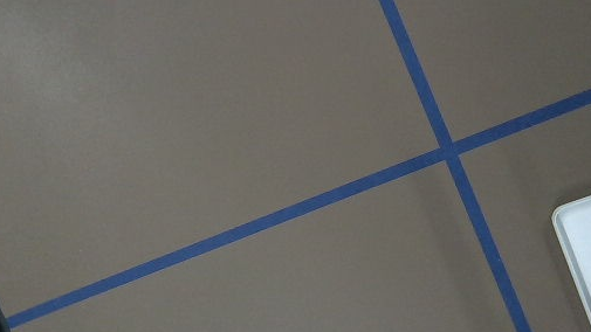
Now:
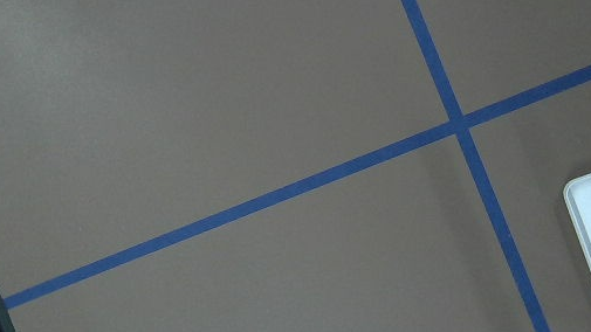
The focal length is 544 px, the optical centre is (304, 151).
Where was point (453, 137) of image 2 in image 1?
[443, 163]
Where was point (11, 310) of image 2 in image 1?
[13, 329]
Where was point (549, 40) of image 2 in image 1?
[537, 69]
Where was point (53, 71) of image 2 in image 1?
[55, 98]
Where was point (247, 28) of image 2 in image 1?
[243, 56]
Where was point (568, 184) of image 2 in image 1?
[556, 210]
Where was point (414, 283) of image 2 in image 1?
[406, 306]
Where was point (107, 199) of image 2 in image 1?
[106, 222]
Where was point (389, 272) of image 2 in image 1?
[381, 296]
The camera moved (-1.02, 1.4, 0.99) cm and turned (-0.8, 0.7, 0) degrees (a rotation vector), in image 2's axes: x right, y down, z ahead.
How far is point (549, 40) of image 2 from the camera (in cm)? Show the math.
In image 1: (537, 69)
Lens distortion: small
With the camera's turn undone = (537, 69) rotated by (0.8, -0.7, 0) degrees = (530, 62)
Disparity in y = 62 - 40 = 22 px
Pixels from centre = 62 - 151 = -89 px
Depth = (focal length * move down - pixels from centre * move ahead) / disparity = (544 * 1.4 - (-89) * 0.99) / 22 = (761.6 - (-88.11)) / 22 = 849.71 / 22 = 38.6 cm
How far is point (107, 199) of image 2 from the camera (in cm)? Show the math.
In image 1: (106, 222)
Lens distortion: small
With the camera's turn undone = (106, 222) rotated by (0.8, -0.7, 0) degrees = (99, 215)
Disparity in y = 215 - 199 = 16 px
Pixels from centre = 215 - 151 = 64 px
Depth = (focal length * move down - pixels from centre * move ahead) / disparity = (544 * 1.4 - 64 * 0.99) / 16 = (761.6 - 63.36) / 16 = 698.24 / 16 = 43.6 cm
